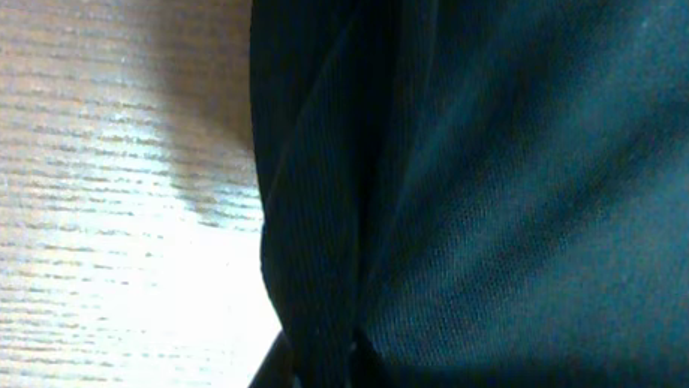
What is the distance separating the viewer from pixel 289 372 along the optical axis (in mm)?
74

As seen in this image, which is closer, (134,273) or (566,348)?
(134,273)

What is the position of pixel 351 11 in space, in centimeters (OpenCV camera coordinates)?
(0.1, -4.0, 10.6)

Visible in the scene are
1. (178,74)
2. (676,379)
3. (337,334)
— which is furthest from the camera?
(676,379)

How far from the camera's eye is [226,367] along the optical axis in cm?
14.4

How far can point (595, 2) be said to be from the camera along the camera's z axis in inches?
4.48

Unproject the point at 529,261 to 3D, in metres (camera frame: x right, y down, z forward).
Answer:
(0.050, 0.018, 0.135)

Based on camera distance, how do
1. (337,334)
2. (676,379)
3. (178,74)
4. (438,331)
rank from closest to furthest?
(337,334)
(178,74)
(438,331)
(676,379)

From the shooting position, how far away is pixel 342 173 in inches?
3.78

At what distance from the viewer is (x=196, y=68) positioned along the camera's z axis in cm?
11.3

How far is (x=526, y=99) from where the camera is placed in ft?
0.396

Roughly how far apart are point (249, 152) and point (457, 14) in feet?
0.196

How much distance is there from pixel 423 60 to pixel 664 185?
0.250 ft

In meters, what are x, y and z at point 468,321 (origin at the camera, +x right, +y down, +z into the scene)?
(0.034, 0.035, 0.138)

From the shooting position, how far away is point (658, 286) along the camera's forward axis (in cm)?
14.9

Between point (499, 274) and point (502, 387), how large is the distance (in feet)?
0.129

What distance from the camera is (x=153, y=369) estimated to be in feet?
0.464

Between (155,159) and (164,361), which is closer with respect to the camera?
(155,159)

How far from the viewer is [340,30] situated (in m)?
0.106

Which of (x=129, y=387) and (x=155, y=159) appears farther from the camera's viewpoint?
(x=129, y=387)

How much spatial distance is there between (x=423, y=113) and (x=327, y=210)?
0.124 ft

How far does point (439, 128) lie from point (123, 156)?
0.078 m
